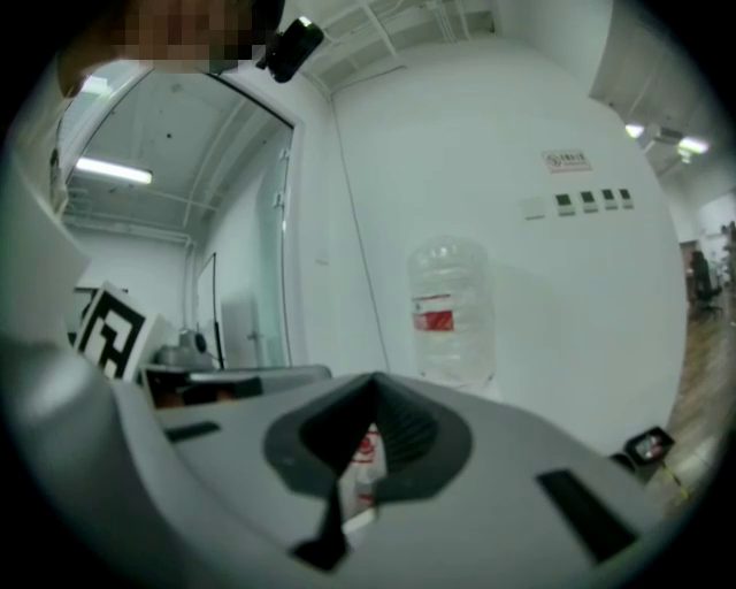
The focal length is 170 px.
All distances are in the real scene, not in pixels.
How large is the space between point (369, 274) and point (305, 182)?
64.2 centimetres

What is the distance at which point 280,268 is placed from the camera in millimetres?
707

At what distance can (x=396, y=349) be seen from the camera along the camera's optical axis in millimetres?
734

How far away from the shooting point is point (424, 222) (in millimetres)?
697

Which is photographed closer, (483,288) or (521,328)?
(483,288)

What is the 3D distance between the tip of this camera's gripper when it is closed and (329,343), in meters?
0.777

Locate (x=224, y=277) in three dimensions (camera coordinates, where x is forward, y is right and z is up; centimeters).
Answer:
(187.1, -192.8, 18.8)

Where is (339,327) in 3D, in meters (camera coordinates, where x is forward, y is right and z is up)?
(0.878, -0.163, -0.184)

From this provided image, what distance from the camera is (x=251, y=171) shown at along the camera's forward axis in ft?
5.836

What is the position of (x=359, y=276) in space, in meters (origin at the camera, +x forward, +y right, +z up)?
(0.837, -0.058, 0.075)

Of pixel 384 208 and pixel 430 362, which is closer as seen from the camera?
pixel 430 362

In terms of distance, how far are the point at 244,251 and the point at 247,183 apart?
3.491 ft

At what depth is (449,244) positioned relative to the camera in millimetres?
439

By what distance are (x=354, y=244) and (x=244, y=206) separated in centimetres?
188.8

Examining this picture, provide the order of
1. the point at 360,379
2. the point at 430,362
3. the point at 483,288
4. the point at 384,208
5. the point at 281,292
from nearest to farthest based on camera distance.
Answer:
1. the point at 360,379
2. the point at 483,288
3. the point at 430,362
4. the point at 281,292
5. the point at 384,208

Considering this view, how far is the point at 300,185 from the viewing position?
808 millimetres

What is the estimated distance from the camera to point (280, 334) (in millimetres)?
689

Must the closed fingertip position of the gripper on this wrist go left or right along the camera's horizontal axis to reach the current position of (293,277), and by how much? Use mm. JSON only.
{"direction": "left", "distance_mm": 336}

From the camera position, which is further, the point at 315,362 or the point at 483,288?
the point at 315,362

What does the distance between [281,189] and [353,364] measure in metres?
0.981

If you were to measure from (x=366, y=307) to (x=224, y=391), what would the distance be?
29.29 inches

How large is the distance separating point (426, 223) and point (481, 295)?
42.3cm

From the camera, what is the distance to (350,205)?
2.900 feet

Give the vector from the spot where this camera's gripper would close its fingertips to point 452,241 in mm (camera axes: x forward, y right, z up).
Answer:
(334, 232, 194)

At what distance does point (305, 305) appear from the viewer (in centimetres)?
75.4

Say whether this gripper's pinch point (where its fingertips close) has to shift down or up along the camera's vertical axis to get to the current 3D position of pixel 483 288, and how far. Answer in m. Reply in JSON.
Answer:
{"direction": "up", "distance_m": 0.063}

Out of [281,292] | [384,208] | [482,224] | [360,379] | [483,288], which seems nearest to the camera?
[360,379]
